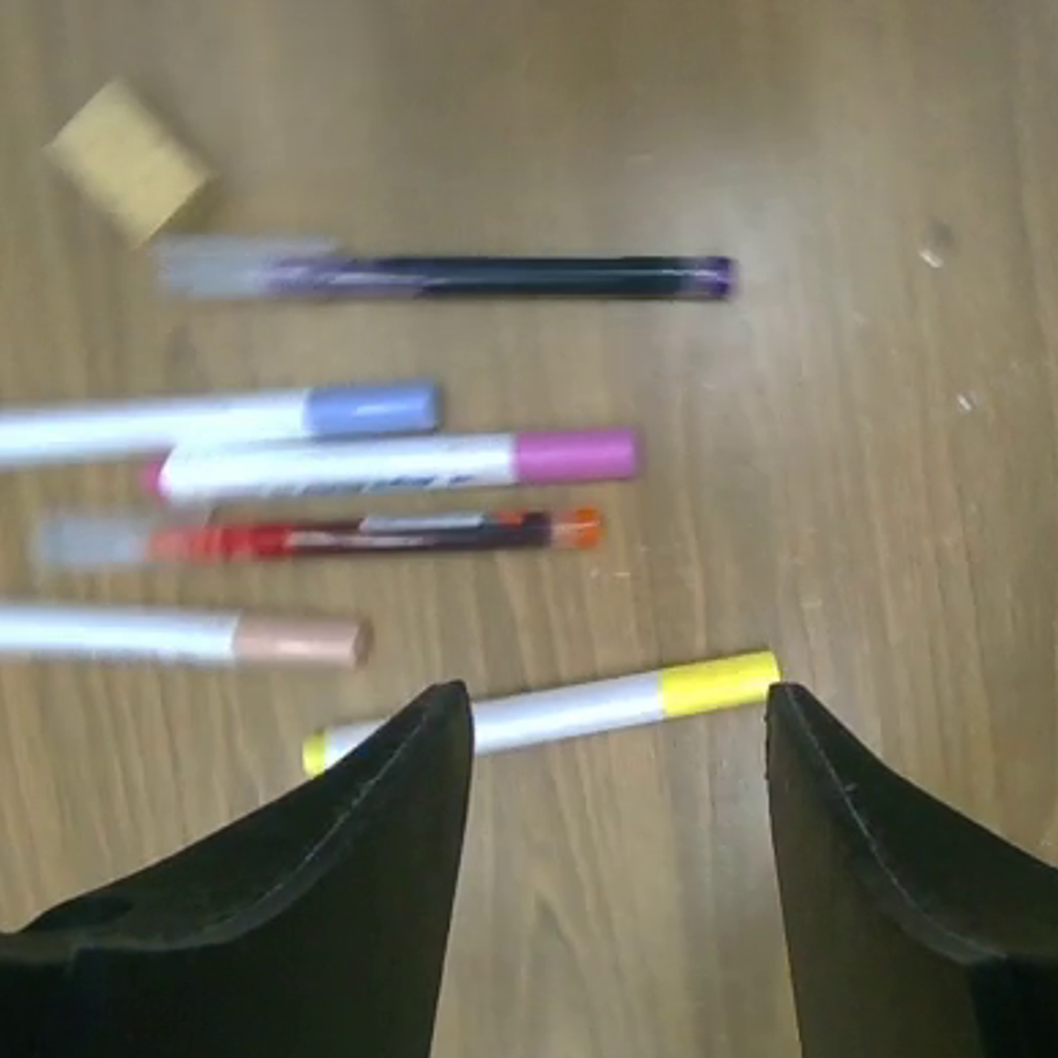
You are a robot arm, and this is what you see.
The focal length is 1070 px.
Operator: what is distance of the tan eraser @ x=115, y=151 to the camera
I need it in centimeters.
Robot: 25.3 centimeters.
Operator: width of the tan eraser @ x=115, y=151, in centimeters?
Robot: 2.4 centimeters.
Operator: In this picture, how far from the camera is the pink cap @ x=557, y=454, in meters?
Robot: 0.262 meters.
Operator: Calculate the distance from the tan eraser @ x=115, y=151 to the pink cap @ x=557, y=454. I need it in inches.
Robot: 5.0 inches.
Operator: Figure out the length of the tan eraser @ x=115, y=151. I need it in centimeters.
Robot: 3.5 centimeters.
